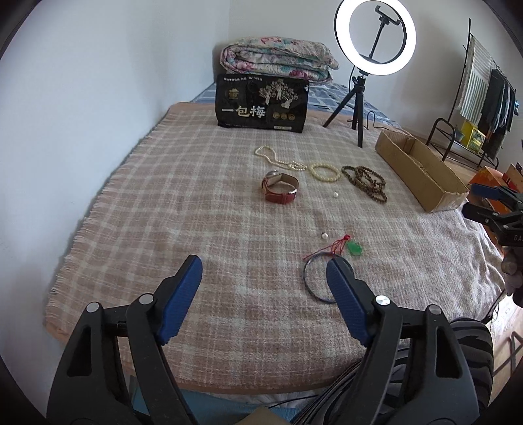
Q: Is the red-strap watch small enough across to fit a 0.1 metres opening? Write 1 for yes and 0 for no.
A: 1
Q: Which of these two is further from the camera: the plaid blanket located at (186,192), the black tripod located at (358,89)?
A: The black tripod is deeper.
